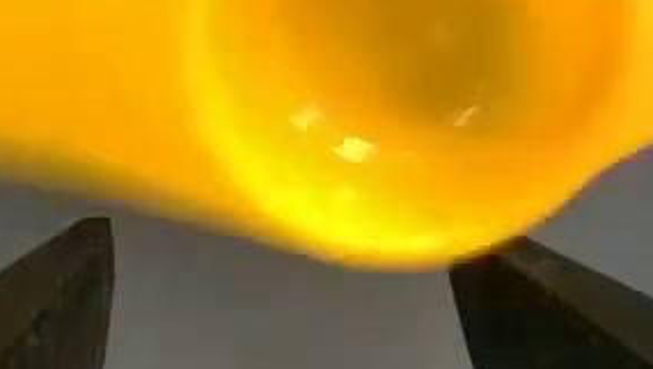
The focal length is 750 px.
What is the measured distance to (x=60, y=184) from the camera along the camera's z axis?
133mm

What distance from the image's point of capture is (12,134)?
91 mm

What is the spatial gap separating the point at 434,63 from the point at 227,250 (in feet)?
0.191

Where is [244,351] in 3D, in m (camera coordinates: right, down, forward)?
(-0.017, 0.033, 0.147)

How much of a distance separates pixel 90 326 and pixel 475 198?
0.167 feet

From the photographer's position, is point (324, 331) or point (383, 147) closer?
point (383, 147)

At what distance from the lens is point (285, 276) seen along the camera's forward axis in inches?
5.59

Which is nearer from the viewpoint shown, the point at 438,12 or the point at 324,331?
the point at 438,12

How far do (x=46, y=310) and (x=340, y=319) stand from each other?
0.260 feet

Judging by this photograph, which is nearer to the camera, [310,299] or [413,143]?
[413,143]

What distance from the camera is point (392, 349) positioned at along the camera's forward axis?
0.148 meters

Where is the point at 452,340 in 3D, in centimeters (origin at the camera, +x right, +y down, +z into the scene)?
(2.3, 2.9, 14.8)

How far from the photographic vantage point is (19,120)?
9.0 centimetres

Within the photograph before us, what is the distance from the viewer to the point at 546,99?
99mm

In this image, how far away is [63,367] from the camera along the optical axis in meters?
0.080

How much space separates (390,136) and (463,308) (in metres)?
0.026

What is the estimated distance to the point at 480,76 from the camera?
10.2 cm

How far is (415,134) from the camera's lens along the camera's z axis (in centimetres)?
10.3

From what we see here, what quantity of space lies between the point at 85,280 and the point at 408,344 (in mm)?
78

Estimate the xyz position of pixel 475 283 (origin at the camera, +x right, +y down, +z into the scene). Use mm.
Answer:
(19, 13, 103)

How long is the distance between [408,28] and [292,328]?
0.069 m
